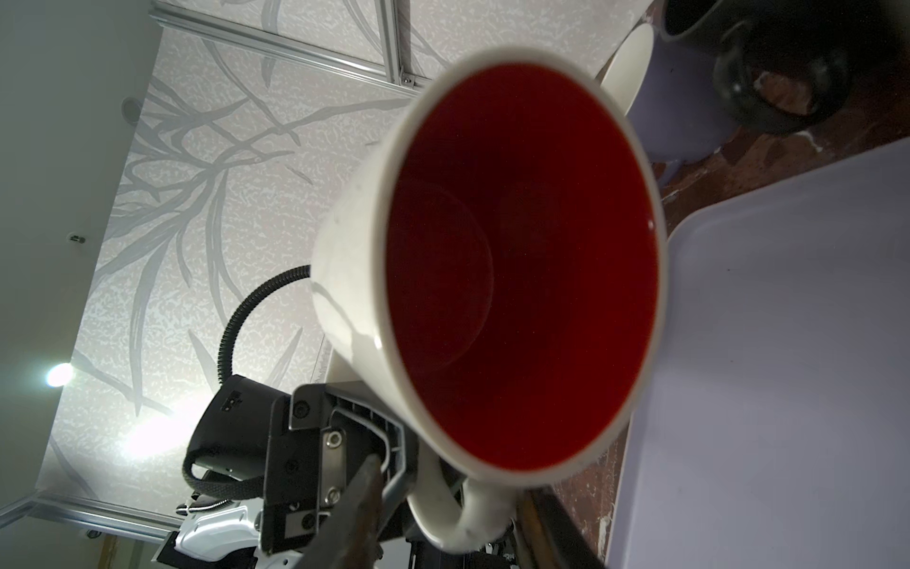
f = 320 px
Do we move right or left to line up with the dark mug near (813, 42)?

right

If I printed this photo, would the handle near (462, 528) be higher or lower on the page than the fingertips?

lower

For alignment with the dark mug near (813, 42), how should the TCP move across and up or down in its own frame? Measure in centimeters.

right: 19.1, up: 12.0

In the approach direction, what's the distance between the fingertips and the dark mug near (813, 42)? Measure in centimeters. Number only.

14.2

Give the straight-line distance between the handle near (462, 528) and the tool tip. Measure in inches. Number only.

0.7

